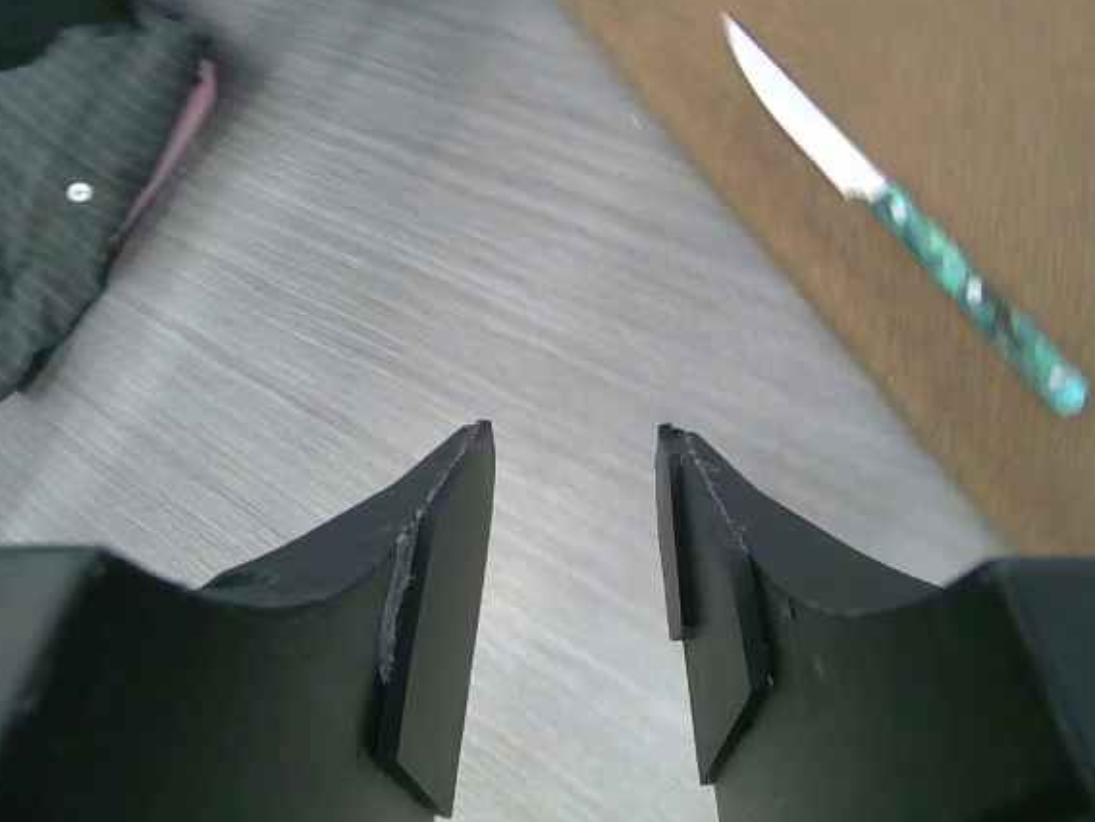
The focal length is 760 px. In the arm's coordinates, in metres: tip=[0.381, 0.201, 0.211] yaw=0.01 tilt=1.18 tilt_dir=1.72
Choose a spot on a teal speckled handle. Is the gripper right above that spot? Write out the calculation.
Teal speckled handle: at (1009, 330)
Going straight down, the gripper lands at: (727, 518)
Gap right in the image ≈ 0.116 m
Gap up in the image ≈ 0.068 m
Image right, in the arm's axes = (cos(yaw), sin(yaw)) = (cos(0.01), sin(0.01)) = (1.000, 0.010)
Image up, in the arm's axes = (-sin(yaw), cos(yaw)) = (-0.010, 1.000)
Move = gap right × image right + gap up × image up = 0.116 × (1.000, 0.010) + 0.068 × (-0.010, 1.000) = (0.115, 0.069) m
Goal = tip + move = (0.381, 0.201) + (0.115, 0.069) = (0.496, 0.270) m
Length of the move = √(0.115² + 0.069²) = 0.134 m
Lined up (within 0.02 m)? 0.134 ≥ 0.02, so no
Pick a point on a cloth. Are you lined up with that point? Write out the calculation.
Cloth: at (1005, 51)
Going straight down, the gripper lands at: (727, 518)
Gap right in the image ≈ 0.131 m
Gap up in the image ≈ 0.193 m
Image right, in the arm's axes = (cos(yaw), sin(yaw)) = (cos(0.01), sin(0.01)) = (1.000, 0.010)
Image up, in the arm's axes = (-sin(yaw), cos(yaw)) = (-0.010, 1.000)
Move = gap right × image right + gap up × image up = 0.131 × (1.000, 0.010) + 0.193 × (-0.010, 1.000) = (0.129, 0.194) m
Goal = tip + move = (0.381, 0.201) + (0.129, 0.194) = (0.510, 0.395) m
Length of the move = √(0.129² + 0.194²) = 0.233 m
Lined up (within 0.02 m)? 0.233 ≥ 0.02, so no
